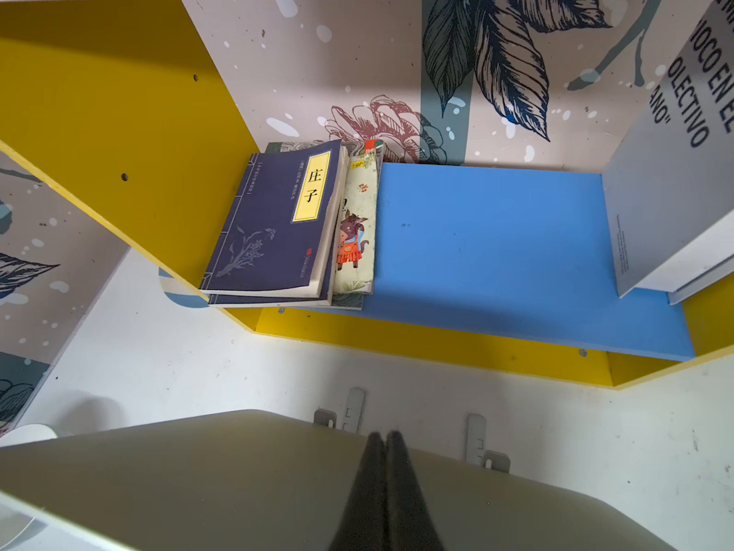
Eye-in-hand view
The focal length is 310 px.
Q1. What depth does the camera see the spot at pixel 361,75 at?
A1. approx. 520 mm

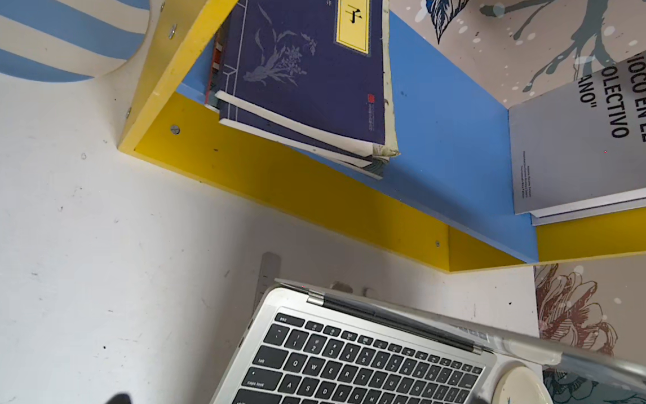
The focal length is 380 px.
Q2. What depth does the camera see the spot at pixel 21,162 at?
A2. approx. 297 mm

